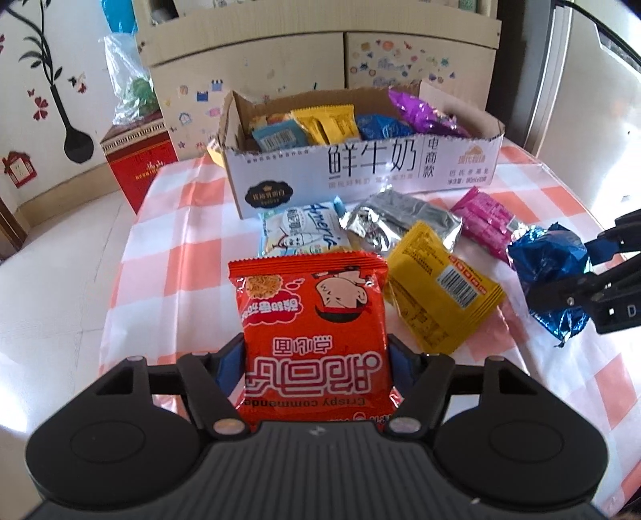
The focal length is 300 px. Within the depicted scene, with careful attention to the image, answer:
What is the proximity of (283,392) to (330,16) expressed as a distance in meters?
0.41

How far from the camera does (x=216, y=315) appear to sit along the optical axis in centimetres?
21.2

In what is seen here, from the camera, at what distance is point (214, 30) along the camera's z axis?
10.53 inches

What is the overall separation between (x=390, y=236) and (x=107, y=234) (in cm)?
84.3

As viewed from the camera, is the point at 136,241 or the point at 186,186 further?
the point at 186,186

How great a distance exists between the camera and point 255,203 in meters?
0.26

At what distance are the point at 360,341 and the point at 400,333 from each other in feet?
0.24

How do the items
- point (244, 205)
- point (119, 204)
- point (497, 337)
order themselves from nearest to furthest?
point (497, 337) → point (244, 205) → point (119, 204)

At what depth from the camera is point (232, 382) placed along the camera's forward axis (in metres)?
0.11

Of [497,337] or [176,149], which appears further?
[176,149]

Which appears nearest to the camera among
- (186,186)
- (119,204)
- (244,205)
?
(244,205)

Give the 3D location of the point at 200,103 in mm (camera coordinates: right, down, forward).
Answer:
(-159, -226, 341)

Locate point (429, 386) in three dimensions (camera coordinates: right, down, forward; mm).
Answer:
(32, 33, 76)

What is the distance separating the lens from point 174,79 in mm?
304

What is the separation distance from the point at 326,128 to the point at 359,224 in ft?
0.35

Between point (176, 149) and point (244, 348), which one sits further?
point (176, 149)

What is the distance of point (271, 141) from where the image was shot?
0.893ft

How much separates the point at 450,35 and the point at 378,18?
0.392ft

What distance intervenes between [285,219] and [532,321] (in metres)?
0.22

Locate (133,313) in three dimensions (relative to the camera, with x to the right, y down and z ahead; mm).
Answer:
(-155, 38, 217)

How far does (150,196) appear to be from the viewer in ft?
1.08

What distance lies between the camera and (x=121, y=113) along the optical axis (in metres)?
0.49

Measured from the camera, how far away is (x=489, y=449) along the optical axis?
46 millimetres
